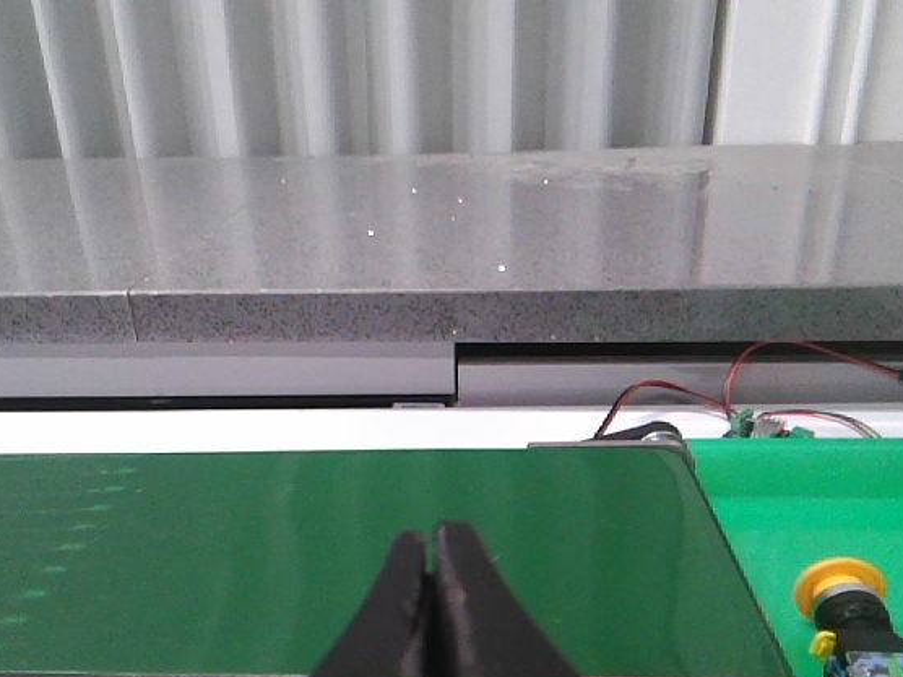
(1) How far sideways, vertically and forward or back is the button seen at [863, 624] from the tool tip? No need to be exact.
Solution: The fingertips will meet the button seen at [863, 624] after a gripper-frame move of 178 mm right, 147 mm down and 182 mm forward.
